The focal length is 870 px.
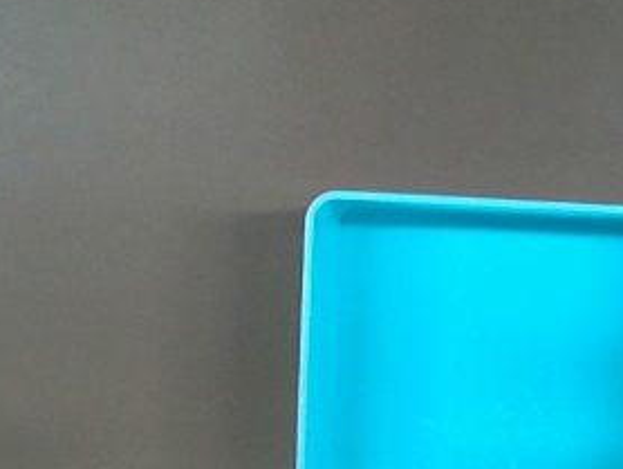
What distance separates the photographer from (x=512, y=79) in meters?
0.496

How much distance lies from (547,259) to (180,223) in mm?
217

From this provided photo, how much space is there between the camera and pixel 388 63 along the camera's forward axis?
0.502m

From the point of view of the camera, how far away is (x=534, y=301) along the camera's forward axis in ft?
1.649

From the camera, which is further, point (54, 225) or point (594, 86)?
point (54, 225)

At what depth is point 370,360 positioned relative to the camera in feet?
1.686

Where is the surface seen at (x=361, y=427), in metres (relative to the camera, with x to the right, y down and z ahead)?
(0.031, 0.117, 0.518)

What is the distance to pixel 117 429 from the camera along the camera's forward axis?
20.96 inches

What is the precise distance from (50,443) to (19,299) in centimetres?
9.0

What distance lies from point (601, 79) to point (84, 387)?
0.356 metres

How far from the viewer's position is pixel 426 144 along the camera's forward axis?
19.80 inches

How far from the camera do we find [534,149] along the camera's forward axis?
1.631ft

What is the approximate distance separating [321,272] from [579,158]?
6.64 inches

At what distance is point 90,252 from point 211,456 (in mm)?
142

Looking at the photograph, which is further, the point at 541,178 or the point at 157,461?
the point at 157,461

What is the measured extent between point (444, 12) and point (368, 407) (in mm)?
234

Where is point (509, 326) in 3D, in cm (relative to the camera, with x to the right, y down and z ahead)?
(11.8, 5.5, 50.5)

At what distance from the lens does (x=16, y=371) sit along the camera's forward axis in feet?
1.756

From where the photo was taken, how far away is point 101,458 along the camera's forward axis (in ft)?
1.754

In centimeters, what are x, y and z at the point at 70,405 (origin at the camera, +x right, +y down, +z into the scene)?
(-14.6, 10.4, 53.4)
